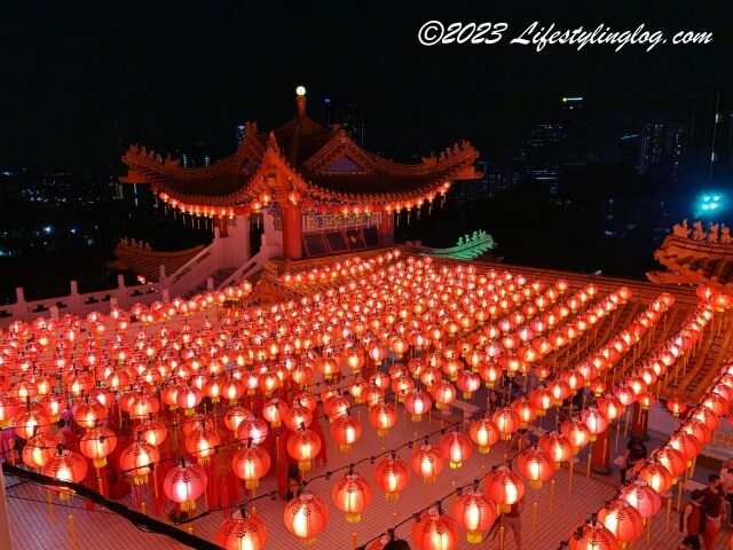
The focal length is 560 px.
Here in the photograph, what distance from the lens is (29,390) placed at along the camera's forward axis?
7785 millimetres

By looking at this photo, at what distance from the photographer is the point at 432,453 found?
6094mm

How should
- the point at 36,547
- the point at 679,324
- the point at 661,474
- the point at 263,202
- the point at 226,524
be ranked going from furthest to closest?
the point at 263,202, the point at 679,324, the point at 36,547, the point at 661,474, the point at 226,524

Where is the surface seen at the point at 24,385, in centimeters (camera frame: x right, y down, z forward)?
(-475, 154, 777)

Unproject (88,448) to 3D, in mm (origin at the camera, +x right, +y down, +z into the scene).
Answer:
(-3185, 1990, 6414)

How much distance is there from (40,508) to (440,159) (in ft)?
38.0

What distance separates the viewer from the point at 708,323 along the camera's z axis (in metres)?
9.27

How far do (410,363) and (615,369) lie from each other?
3345mm

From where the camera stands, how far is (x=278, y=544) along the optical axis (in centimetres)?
734

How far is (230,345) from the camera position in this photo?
969 centimetres

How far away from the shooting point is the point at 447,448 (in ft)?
20.7

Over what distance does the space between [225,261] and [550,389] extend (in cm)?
1046

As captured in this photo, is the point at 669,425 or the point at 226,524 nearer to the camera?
the point at 226,524

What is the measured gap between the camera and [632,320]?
387 inches

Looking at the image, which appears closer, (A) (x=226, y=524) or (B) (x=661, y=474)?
(A) (x=226, y=524)

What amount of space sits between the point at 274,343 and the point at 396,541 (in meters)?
6.45

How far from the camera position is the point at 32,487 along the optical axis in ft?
29.3

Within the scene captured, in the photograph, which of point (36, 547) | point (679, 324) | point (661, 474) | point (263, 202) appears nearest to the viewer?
point (661, 474)

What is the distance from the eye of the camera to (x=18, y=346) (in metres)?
9.62

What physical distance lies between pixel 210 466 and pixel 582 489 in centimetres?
569

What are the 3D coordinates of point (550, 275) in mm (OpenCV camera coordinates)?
(3836, 12, 11672)

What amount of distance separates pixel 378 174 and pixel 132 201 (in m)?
40.0

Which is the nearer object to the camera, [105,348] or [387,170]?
[105,348]
